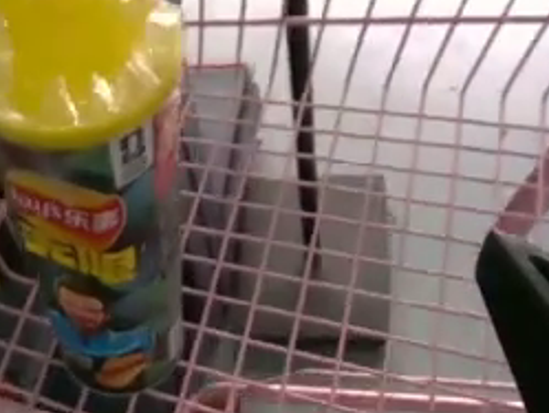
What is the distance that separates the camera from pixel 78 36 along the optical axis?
0.707 ft

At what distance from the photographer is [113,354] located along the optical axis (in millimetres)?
322

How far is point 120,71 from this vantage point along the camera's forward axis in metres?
0.212

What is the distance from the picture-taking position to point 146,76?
0.698 feet

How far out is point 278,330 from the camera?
1077 millimetres

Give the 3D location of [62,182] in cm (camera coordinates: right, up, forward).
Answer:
(-6.6, 0.8, 22.0)

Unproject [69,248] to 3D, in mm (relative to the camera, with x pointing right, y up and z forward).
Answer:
(-75, -15, 256)

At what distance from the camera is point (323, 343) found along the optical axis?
1.060 metres

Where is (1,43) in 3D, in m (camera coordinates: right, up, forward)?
(-0.083, 0.049, 0.212)

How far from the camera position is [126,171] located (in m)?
0.225

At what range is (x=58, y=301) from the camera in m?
0.294

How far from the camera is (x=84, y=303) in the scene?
287 mm
